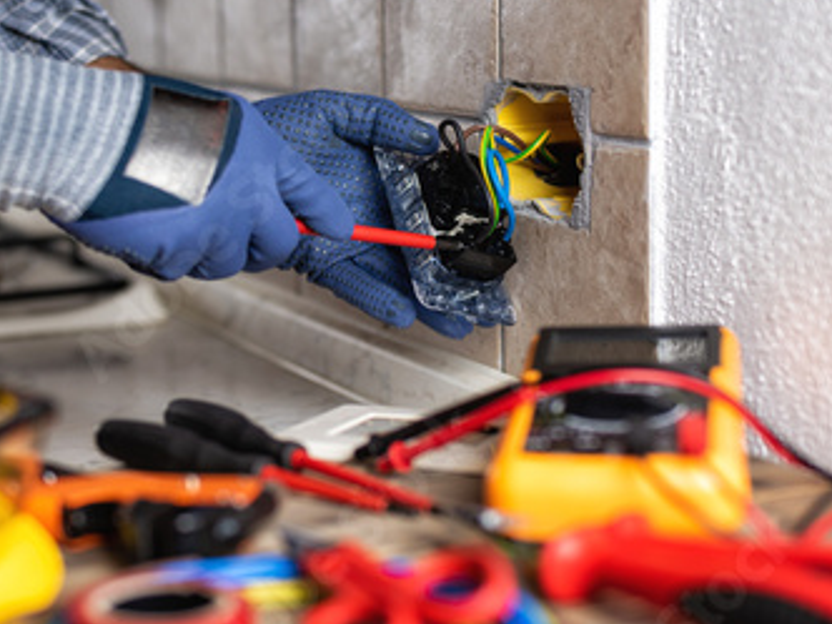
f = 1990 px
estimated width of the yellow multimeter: 84 millimetres
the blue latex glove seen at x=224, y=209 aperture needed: 100 millimetres
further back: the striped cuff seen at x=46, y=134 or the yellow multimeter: the striped cuff
